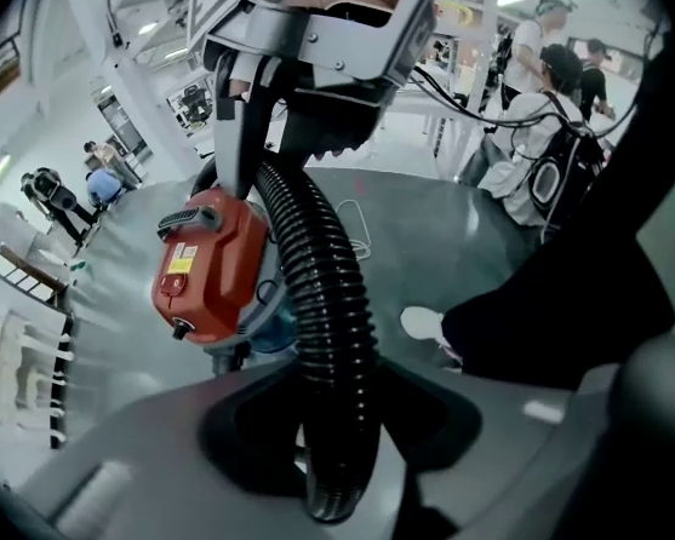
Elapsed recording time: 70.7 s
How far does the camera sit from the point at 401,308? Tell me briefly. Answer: About 58.9 centimeters.
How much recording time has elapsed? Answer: 70.7 seconds
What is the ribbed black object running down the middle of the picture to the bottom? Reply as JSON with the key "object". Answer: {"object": "hose"}
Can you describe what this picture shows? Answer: A wide-angle view of a bright indoor workspace shows a red machine on the floor, a thick black ribbed hose beside it, and several people in the background.
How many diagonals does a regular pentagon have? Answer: A regular pentagon has five diagonals.
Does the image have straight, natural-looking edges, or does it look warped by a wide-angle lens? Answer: It looks strongly warped, as if taken through a fisheye lens.
